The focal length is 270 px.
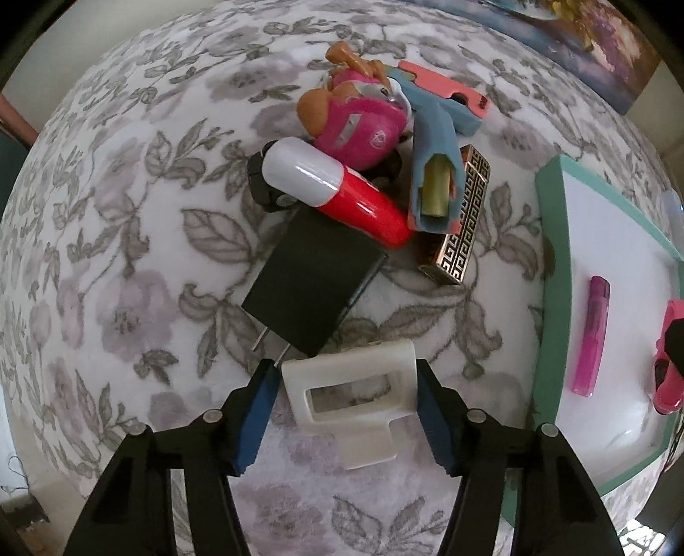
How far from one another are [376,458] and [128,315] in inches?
6.24

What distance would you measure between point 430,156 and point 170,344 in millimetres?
154

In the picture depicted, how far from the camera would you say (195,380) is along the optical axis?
118 mm

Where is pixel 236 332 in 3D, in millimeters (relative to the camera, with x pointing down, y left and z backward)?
(27, 53, -124)

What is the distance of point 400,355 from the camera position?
96 mm

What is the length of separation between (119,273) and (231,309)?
0.092 m

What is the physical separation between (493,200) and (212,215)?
16.6cm

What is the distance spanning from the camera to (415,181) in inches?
3.64

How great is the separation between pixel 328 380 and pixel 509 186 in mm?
157

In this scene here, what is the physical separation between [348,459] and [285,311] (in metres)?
0.065

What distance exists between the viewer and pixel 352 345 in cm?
12.3

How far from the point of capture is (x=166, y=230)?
0.136m

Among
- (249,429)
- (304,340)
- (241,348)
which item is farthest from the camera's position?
(241,348)

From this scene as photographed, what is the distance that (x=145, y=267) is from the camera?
0.131 metres

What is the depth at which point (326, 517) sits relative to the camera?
0.336 feet

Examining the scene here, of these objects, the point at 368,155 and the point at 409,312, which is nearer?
the point at 368,155

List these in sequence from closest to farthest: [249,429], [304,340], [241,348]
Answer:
[249,429]
[304,340]
[241,348]

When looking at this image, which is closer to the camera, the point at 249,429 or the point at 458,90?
the point at 249,429

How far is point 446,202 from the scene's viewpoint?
9.5 centimetres

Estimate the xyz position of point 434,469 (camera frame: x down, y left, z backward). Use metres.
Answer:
(0.101, -0.050, -0.109)

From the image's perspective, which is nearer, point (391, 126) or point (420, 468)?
point (391, 126)

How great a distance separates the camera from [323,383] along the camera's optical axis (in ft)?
0.308

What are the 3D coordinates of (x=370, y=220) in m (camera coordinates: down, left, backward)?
(-0.022, -0.011, -0.101)
